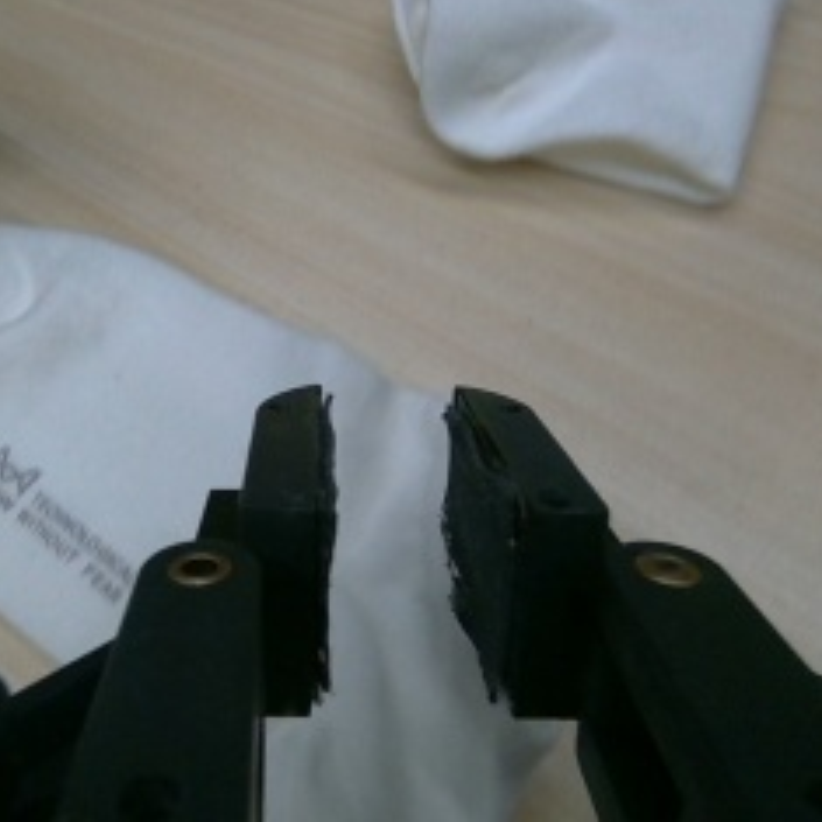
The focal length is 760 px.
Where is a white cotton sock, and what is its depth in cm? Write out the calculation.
Position in the image: (592, 78)
Opposite edges: (421, 92), (757, 92)
Size in the image = 757 - 421 = 336 px
Real size ≈ 7.9 cm
Distance = focal length · real size / size in the image = 760 · 7.9 / 336 = 17.9 cm
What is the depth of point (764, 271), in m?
0.166
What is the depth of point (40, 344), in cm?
17.1
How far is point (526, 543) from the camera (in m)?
0.073
